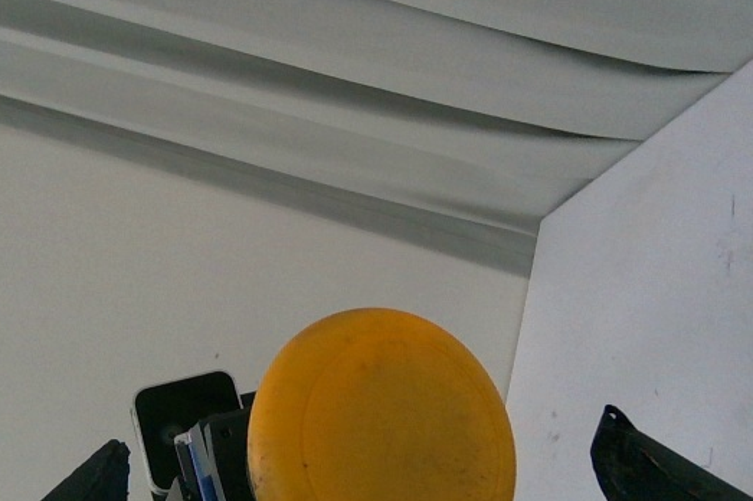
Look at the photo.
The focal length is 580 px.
The yellow button: nearer than 1 centimetre to the end effector's fingertips? Answer yes or no. Answer: no
